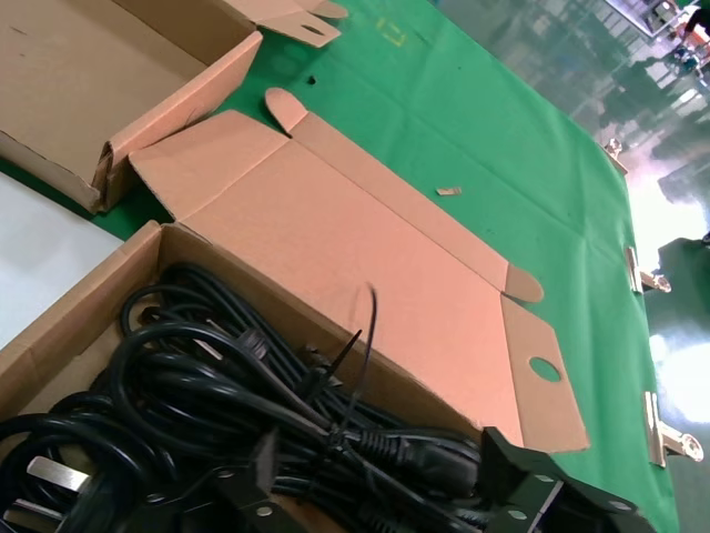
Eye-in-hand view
What depth does the camera see the moulded plug at (x=443, y=456) at? I need it in inches. No need to be exact. Return JSON.
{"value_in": 9}

Point (x=396, y=465) is how far from the camera? I need it in inches. No need to be exact. Return JSON.
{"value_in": 8}

Which one's nearer, point (x=102, y=50) or point (x=643, y=46)? Return JSON.
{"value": "point (x=102, y=50)"}

Distance of point (x=536, y=369) from the lens? I need it in inches. No need to be exact. Return JSON.
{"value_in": 13}

Give an estimate of the distance between point (x=567, y=418) and the moulded plug at (x=443, y=456). I need it in inches. No need to be exact. Return JSON.
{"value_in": 5}

